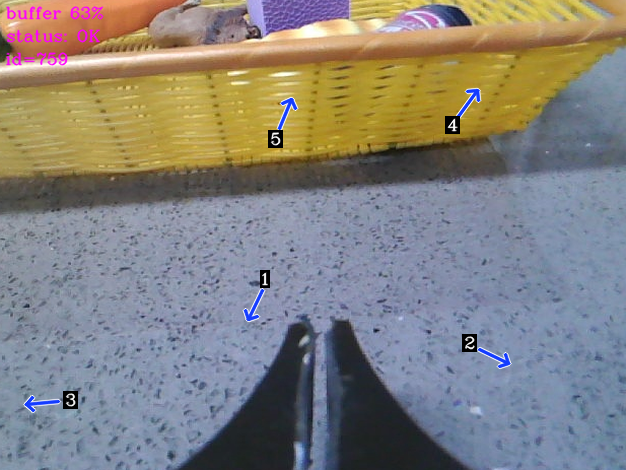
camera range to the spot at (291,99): 20.8 centimetres
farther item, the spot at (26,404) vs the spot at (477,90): the spot at (477,90)
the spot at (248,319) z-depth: 18.0 centimetres
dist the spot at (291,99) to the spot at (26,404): 14.4 centimetres
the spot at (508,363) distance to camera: 16.2 centimetres
